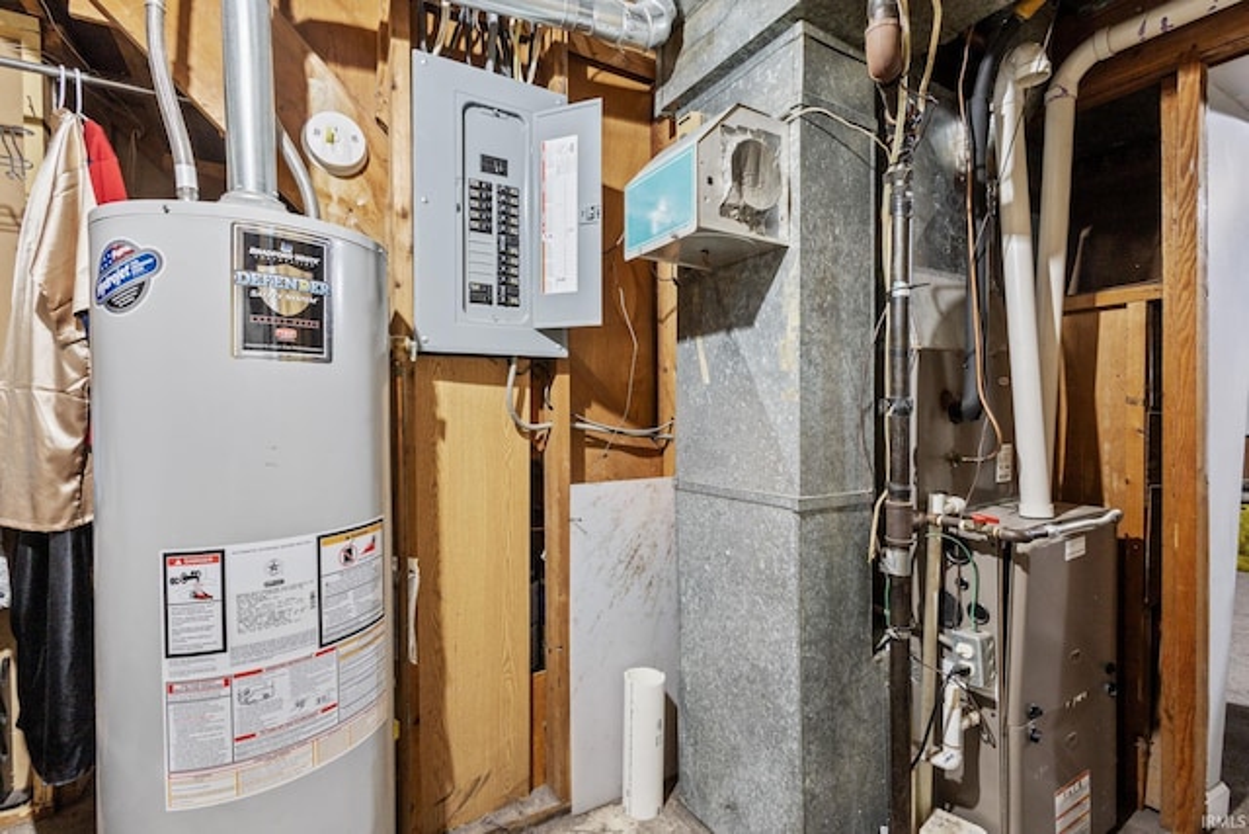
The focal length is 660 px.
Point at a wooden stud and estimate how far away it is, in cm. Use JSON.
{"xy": [559, 581], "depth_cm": 168.1}
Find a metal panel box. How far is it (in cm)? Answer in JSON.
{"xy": [502, 211], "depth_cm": 159.7}
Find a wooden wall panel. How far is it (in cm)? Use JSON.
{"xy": [1123, 487], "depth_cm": 174.9}
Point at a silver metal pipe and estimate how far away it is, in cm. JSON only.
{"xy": [299, 176], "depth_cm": 133.8}
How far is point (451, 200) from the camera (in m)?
1.543
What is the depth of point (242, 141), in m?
1.179
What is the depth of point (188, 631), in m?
1.030
